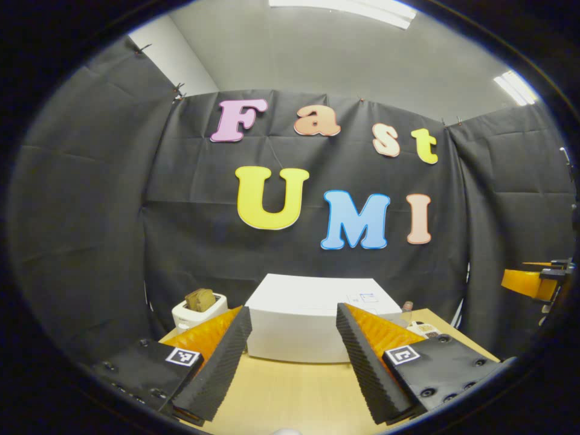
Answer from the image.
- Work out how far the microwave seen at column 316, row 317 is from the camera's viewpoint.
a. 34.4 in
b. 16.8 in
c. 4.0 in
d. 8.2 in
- b. 16.8 in
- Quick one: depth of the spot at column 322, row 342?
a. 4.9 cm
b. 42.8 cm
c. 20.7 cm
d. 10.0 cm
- b. 42.8 cm
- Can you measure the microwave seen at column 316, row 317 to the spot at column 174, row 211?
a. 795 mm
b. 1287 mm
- a. 795 mm
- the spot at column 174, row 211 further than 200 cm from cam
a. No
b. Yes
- a. No
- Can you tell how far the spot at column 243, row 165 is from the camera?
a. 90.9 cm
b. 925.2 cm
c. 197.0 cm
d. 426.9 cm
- a. 90.9 cm
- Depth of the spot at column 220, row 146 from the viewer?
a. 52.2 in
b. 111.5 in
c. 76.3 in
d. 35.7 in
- d. 35.7 in
